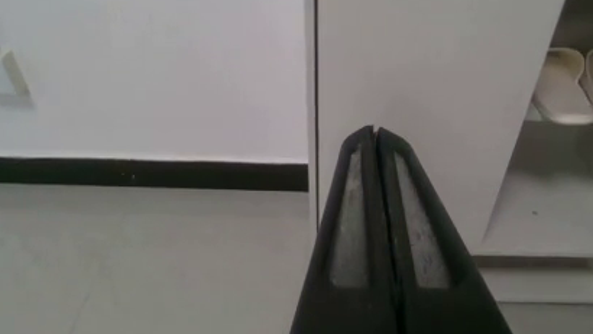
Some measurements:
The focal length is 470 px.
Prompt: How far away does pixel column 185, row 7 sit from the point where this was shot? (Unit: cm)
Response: 75.5cm

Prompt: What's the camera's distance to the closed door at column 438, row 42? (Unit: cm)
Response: 47.0cm

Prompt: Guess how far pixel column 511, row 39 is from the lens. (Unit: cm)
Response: 46.4cm

